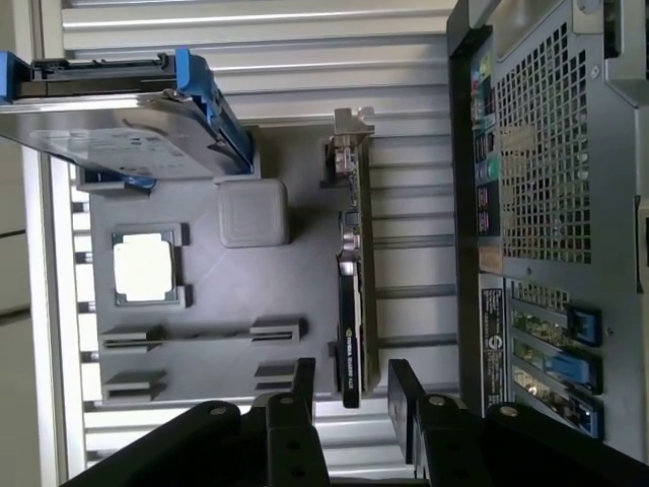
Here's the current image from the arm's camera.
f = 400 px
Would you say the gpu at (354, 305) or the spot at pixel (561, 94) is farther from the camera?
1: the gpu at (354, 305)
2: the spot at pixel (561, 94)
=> 1
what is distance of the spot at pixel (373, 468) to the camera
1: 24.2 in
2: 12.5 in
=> 2
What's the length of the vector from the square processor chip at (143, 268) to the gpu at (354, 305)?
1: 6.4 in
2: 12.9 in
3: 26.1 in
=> 1
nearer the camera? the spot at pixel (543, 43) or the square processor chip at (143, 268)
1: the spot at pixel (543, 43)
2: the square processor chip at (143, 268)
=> 1
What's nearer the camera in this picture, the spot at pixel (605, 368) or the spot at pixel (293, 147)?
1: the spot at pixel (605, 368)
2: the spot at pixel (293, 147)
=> 1
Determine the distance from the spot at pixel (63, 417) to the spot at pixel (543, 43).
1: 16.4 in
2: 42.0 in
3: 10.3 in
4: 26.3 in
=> 1
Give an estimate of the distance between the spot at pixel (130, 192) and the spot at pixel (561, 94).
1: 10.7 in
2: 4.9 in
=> 1
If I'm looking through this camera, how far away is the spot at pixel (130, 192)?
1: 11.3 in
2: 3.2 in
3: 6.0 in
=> 1
